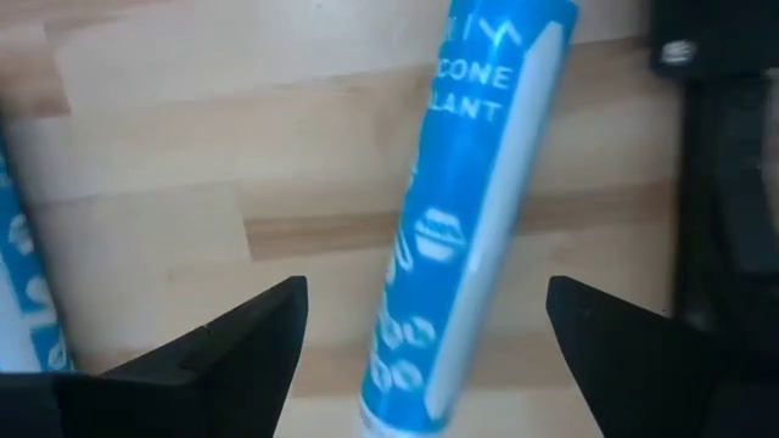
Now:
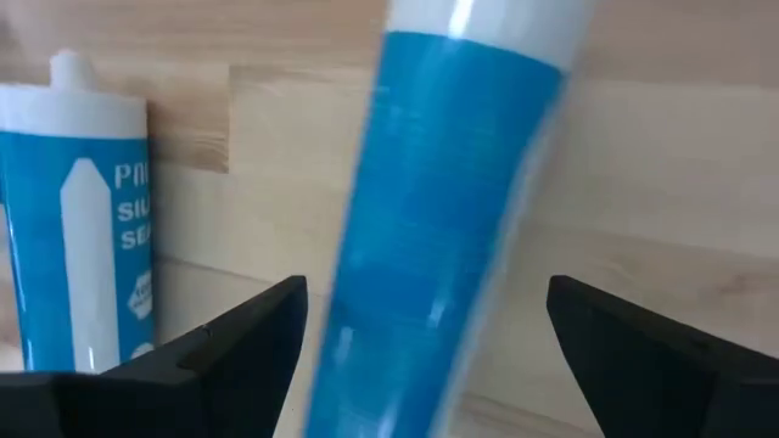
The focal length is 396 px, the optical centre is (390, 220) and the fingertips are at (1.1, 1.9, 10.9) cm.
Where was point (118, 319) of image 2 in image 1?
[7, 264]
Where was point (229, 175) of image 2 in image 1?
[72, 116]
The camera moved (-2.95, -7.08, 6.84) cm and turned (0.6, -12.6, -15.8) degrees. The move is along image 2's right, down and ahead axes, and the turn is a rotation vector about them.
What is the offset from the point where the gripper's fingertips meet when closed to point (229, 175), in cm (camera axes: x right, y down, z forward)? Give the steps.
In image 1: (72, 116)
Lens distortion: small
With the camera's turn undone = (72, 116) rotated by (-0.6, 12.6, 15.8) degrees = (228, 72)
Shift in y = 72 - 175 = -103 px
Pixels from centre = 72 - 220 = -148 px
Depth = (focal length * move down - pixels from centre * move ahead) / shift = (396 * (-7.08) - (-148) * 6.84) / (-103) = (-2803.68 - (-1012.32)) / (-103) = -1791.36 / (-103) = 17.4 cm
Right of the camera = (x - centre x) * depth / focal length = (229 - 390) * 17.4 / 396 = -7.1 cm
Down from the camera = (y - centre y) * depth / focal length = (175 - 220) * 17.4 / 396 = -2.0 cm
Offset = (right, down, depth) - fingertips = (-7.1, -2.0, 17.4) - (1.1, 1.9, 10.9) = (-8.2, -3.9, 6.5) cm
Between the fingers? no
